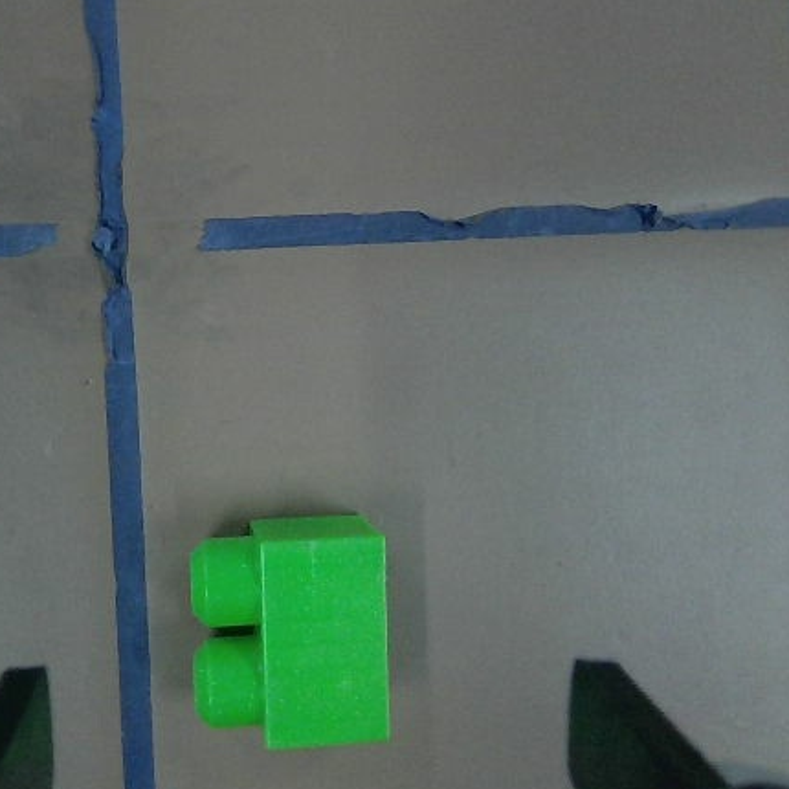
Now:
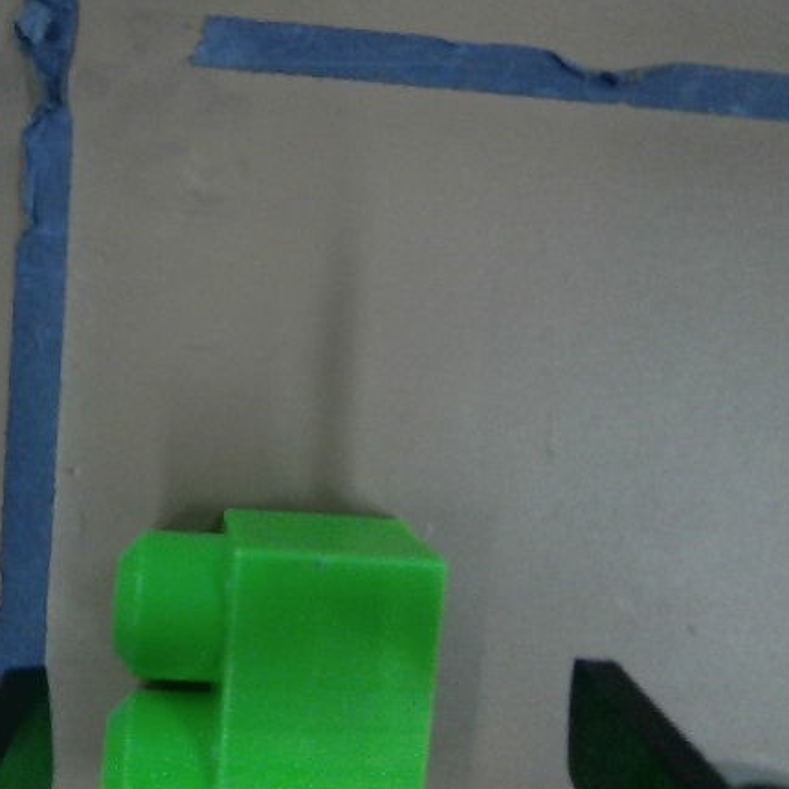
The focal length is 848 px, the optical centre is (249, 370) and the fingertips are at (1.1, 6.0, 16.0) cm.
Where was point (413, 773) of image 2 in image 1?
[380, 662]
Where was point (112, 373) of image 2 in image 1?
[171, 444]
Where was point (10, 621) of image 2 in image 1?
[124, 606]
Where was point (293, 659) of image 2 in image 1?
[300, 605]
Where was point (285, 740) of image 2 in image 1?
[301, 653]
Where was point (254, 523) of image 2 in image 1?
[268, 527]
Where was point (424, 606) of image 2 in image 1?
[376, 563]
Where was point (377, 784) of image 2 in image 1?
[359, 672]
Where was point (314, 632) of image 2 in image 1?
[311, 587]
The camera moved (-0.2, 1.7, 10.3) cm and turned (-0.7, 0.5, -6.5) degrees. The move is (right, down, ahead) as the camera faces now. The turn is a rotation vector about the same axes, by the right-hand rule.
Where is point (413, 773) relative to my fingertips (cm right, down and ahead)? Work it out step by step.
Match in image 1: (380, 662)
Lens distortion: small
Without the rotation = (380, 662) rotated by (0.7, -0.5, 6.5) degrees = (339, 663)
Shift in y = 663 − 773 = -110 px
Pixels from centre = 663 − 370 = 293 px
Depth = (focal length × move down − pixels from centre × move ahead) ÷ shift = (848 × 1.7 − 293 × 10.3) ÷ (-110) = (1441.6 − 3017.9) ÷ (-110) = -1576.3 ÷ (-110) = 14.3 cm
Right of the camera = (x − centre x) × depth ÷ focal length = (413 − 249) × 14.3 ÷ 848 = 2.8 cm
Down from the camera = (y − centre y) × depth ÷ focal length = (773 − 370) × 14.3 ÷ 848 = 6.8 cm
From the fingertips = (right, down, depth) − fingertips = (2.8, 6.8, 14.3) − (1.1, 6.0, 16.0) = (1.7, 0.8, -1.7) cm
If I closed now, would that point be between the fingertips? yes
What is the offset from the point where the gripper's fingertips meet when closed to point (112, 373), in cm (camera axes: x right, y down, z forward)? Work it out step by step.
Match in image 1: (171, 444)
Lens distortion: small
Without the rotation = (171, 444) rotated by (0.7, -0.5, 6.5) degrees = (156, 424)
Shift in y = 424 − 373 = 51 px
Pixels from centre = 424 − 370 = 54 px
Depth = (focal length × move down − pixels from centre × move ahead) ÷ shift = (848 × 1.7 − 54 × 10.3) ÷ 51 = (1441.6 − 556.2) ÷ 51 = 885.4 ÷ 51 = 17.4 cm
Right of the camera = (x − centre x) × depth ÷ focal length = (112 − 249) × 17.4 ÷ 848 = -2.8 cm
Down from the camera = (y − centre y) × depth ÷ focal length = (373 − 370) × 17.4 ÷ 848 = 0.1 cm
From the fingertips = (right, down, depth) − fingertips = (-2.8, 0.1, 17.4) − (1.1, 6.0, 16.0) = (-3.9, -5.9, 1.4) cm
If I closed now, would that point be between the fingertips? no
